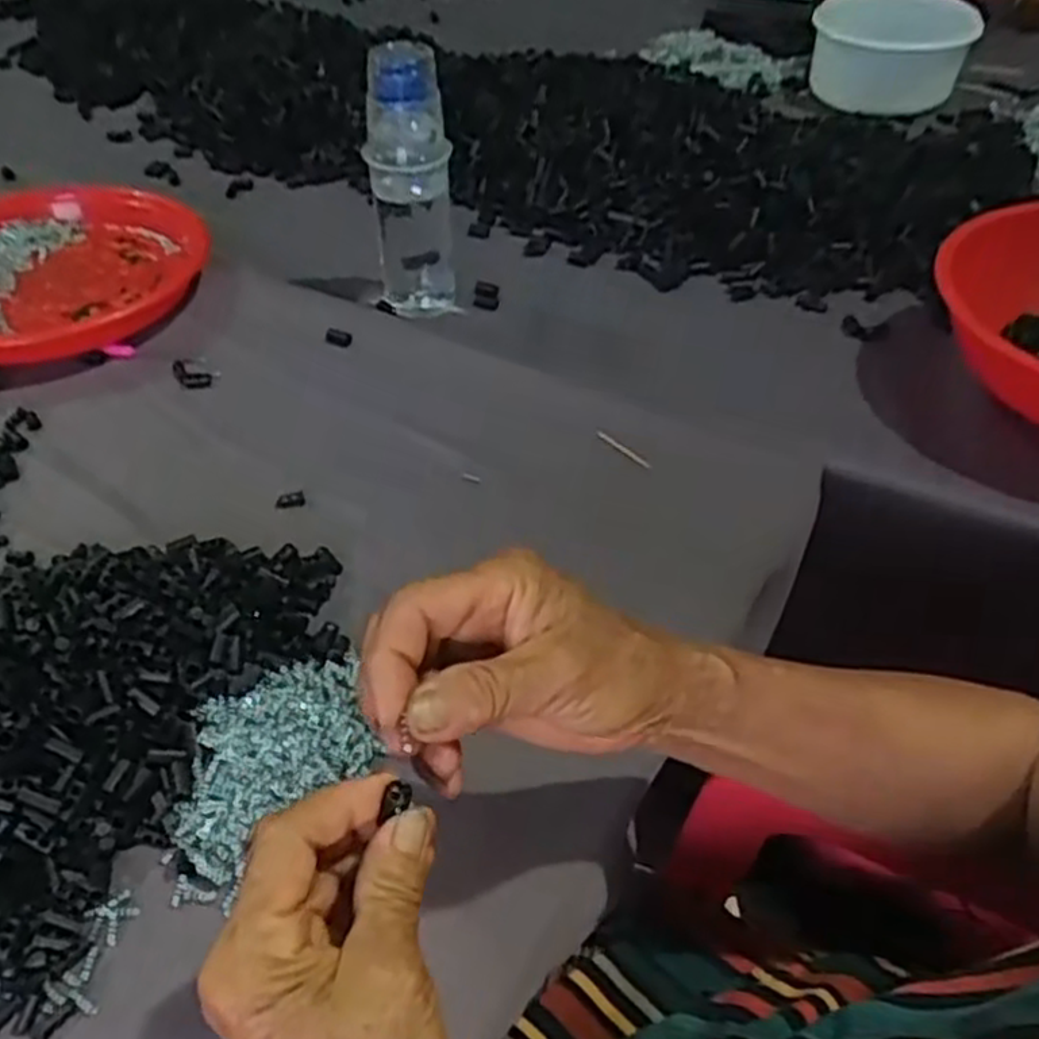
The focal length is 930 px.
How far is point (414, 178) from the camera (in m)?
0.651
